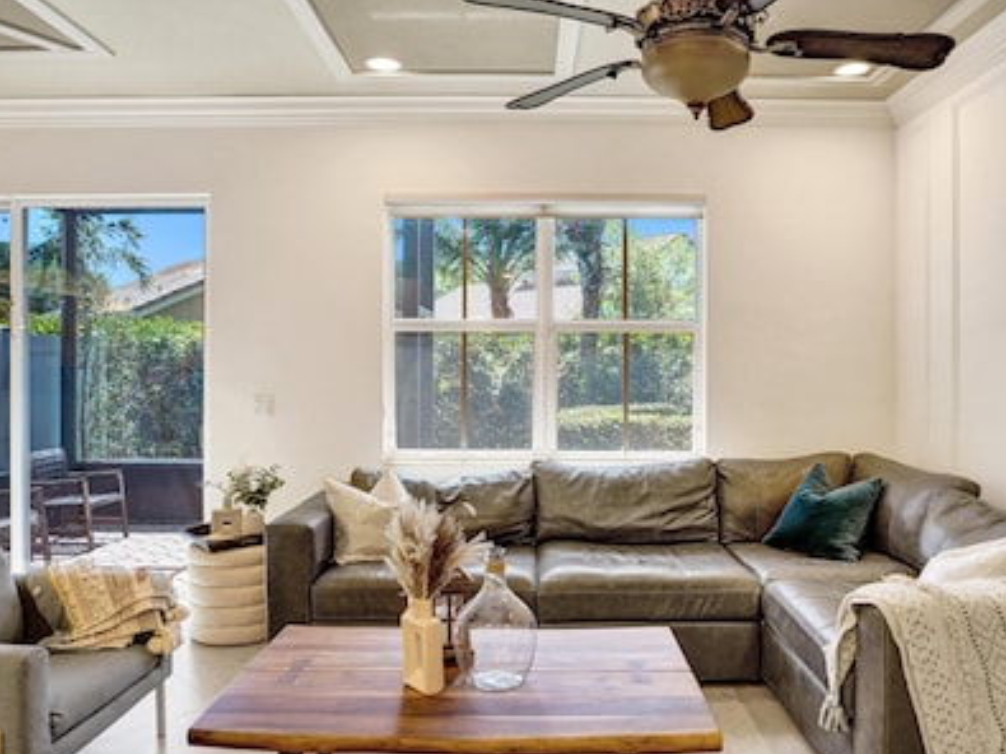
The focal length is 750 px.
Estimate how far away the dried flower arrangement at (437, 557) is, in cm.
211.9
